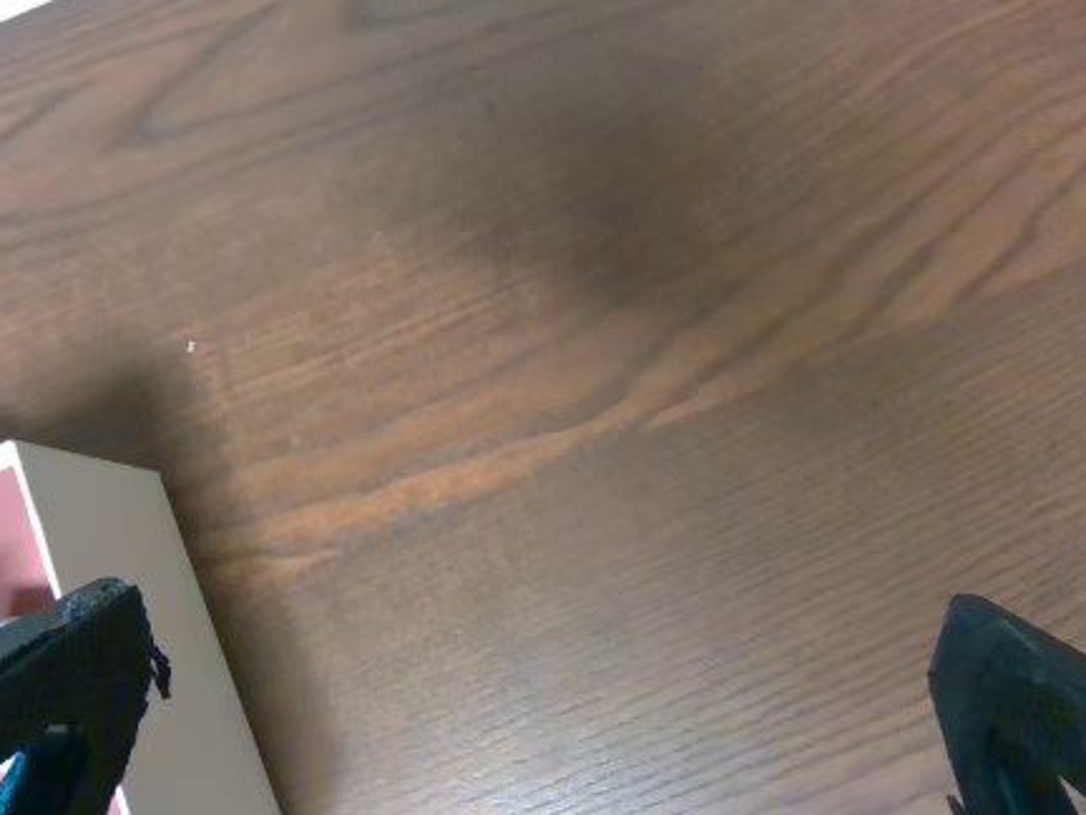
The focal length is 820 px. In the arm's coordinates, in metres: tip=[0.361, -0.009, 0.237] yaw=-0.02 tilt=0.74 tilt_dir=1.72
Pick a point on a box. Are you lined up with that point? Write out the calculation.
Box: at (43, 516)
Where the gripper would land if lowered vertically: (624, 625)
Offset right in the image ≈ -0.194 m
Offset up in the image ≈ 0.034 m
Image right, in the arm's axes = (cos(yaw), sin(yaw)) = (cos(-0.02), sin(-0.02)) = (1.000, -0.020)
Image up, in the arm's axes = (-sin(yaw), cos(yaw)) = (0.020, 1.000)
Move = offset right · image right + offset up · image up = -0.194 · (1.000, -0.020) + 0.034 · (0.020, 1.000) = (-0.193, 0.038) m
Target = tip + move = (0.361, -0.009) + (-0.193, 0.038) = (0.168, 0.029) m
Length of the move = √((-0.193)² + 0.038²) = 0.197 m
Lined up (within 0.02 m)? 0.197 ≥ 0.02, so no
